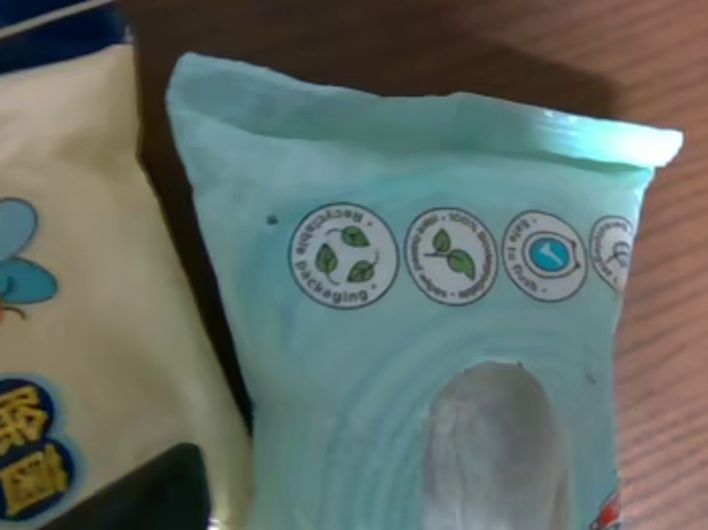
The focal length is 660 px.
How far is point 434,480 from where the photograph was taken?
0.089m

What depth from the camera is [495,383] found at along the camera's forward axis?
89 mm

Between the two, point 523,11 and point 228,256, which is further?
point 523,11

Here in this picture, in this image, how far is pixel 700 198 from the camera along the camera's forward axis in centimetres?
13.0

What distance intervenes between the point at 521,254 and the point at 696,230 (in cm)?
6.2

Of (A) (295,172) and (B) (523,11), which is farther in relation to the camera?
(B) (523,11)

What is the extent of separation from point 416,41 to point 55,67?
59 millimetres

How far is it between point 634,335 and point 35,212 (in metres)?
0.109

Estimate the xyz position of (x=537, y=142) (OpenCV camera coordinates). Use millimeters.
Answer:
(28, -19, 96)

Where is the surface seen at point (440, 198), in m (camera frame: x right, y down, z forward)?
(0.013, -0.009, 0.092)

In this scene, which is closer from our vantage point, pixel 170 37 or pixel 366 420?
pixel 366 420

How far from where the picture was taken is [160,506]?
8.6cm

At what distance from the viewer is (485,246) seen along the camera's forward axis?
3.60 inches

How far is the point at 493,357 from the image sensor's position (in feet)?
0.291

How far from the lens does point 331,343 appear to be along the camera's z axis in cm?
8.9

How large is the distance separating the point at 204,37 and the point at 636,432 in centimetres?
11.4

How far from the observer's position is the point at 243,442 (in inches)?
4.06

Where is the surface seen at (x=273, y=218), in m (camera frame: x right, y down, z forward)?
(-0.010, -0.006, 0.091)

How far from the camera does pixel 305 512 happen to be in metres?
0.090

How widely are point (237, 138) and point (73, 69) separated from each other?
0.075 ft

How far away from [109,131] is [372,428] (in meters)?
0.054
